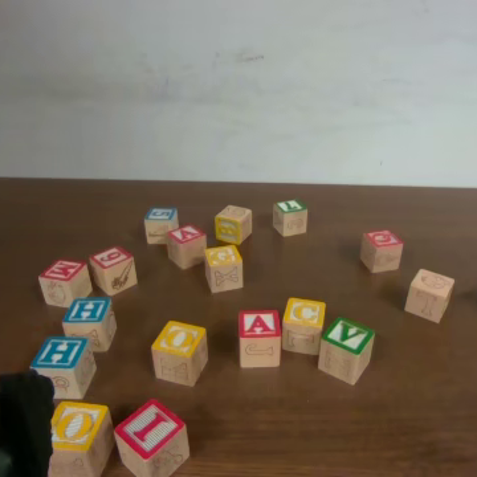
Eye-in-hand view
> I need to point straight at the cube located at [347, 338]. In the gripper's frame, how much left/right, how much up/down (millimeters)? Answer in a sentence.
In the gripper's frame, pointing the fingers straight at the cube located at [347, 338] calls for a shift of 60 mm right and 126 mm down.
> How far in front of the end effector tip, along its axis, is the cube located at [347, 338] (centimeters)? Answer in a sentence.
Depth-wise, along the approach, the cube located at [347, 338] lies in front of the fingers by 17.5 cm.
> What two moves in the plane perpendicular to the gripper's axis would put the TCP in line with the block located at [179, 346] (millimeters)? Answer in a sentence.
Aligning the claw with the block located at [179, 346] in the tool frame takes 58 mm left and 126 mm down.
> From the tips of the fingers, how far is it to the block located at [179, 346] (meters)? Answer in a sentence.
The block located at [179, 346] sits 0.216 m from the gripper's fingertips.
